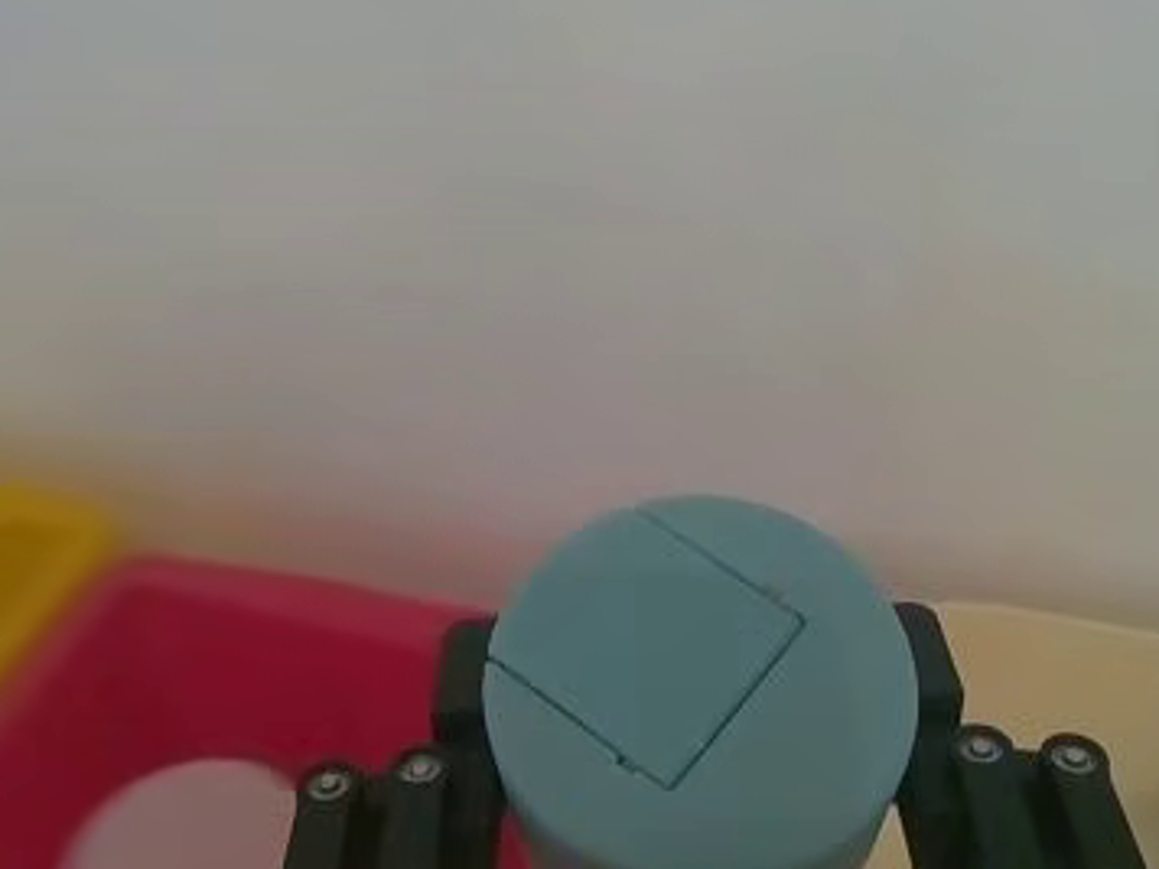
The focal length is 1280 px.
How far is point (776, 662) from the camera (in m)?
0.153
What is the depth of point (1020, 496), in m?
0.312
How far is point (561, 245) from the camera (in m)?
0.303
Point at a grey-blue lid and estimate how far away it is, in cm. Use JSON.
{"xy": [704, 678], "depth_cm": 15.2}
